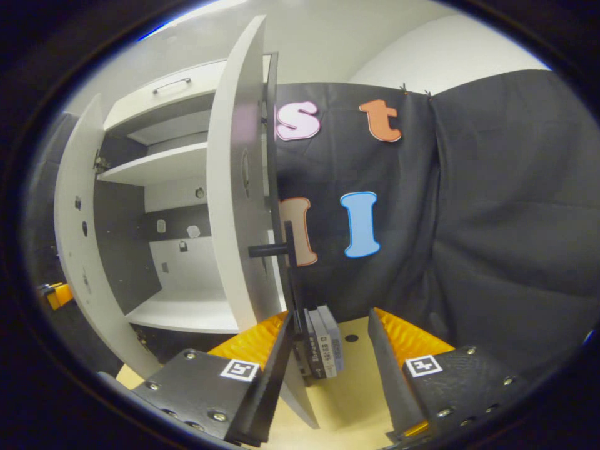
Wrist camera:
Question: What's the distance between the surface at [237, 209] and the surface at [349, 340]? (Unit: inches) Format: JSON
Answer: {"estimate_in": 27.3}

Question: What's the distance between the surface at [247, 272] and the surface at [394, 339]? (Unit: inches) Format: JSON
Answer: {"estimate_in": 3.9}

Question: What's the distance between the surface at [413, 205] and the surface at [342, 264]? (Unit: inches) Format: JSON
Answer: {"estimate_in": 15.5}

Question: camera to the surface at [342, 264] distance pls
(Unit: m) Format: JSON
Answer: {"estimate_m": 0.717}

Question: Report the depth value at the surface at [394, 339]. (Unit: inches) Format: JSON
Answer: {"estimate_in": 3.5}

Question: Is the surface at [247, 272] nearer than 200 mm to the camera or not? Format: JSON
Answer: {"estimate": true}

